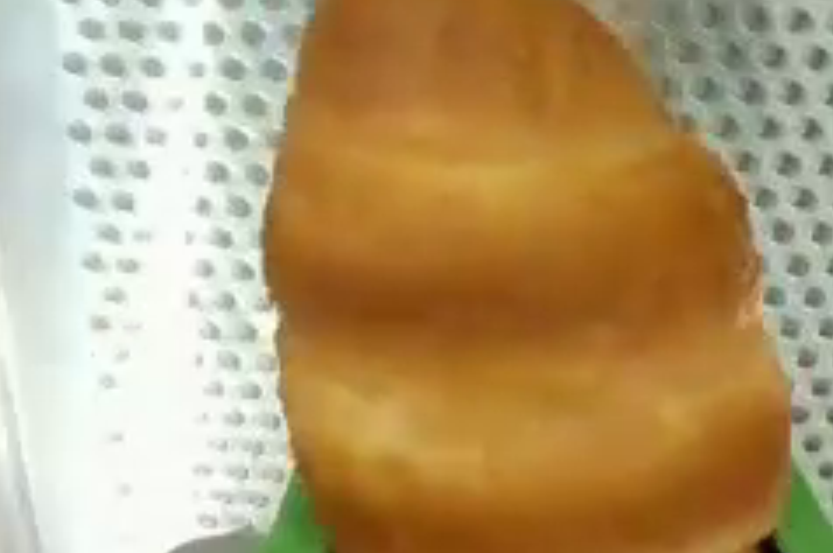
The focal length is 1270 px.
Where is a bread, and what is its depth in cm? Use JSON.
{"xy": [533, 390], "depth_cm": 10.2}
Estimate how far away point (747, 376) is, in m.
0.109
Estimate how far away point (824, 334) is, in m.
0.253
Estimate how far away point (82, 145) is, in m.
0.241
